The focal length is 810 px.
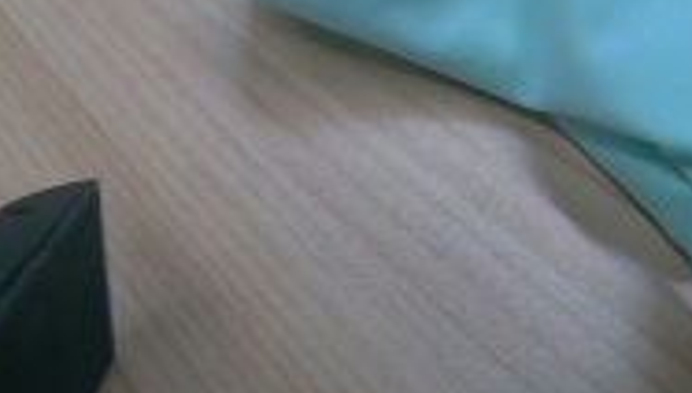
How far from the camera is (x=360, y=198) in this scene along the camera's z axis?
114 mm

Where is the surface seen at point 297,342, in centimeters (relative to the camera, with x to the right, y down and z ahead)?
(-0.6, 1.9, 10.5)

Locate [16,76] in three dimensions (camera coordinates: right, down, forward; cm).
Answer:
(-5.1, -1.9, 12.3)

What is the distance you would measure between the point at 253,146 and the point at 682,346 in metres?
0.064

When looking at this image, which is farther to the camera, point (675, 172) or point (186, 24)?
point (186, 24)

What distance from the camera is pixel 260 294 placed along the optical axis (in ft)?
0.354

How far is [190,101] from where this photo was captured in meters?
0.121

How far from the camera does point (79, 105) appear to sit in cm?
12.1

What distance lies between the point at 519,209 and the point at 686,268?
0.023 metres

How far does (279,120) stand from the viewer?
120mm

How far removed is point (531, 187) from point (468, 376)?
2.9 cm

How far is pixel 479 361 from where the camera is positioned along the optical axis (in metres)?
0.104

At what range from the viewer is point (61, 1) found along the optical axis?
130mm

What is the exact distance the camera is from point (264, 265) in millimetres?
110

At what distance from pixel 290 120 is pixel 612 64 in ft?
0.151

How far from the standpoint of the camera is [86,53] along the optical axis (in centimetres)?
12.5

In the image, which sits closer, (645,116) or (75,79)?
(645,116)

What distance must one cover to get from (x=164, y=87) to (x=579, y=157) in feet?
0.206

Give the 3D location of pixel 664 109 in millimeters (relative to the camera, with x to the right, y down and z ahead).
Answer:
(41, -11, 103)

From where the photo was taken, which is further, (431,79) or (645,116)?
(431,79)

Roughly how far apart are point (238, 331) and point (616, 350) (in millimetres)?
49
